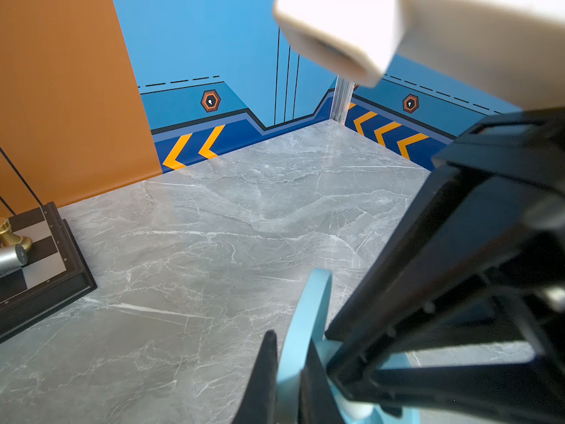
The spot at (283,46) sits 22.5 in from the camera.
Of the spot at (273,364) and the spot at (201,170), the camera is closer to the spot at (273,364).
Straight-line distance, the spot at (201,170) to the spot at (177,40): 8.9 in.
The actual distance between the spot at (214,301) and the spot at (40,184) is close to 14.3 in.
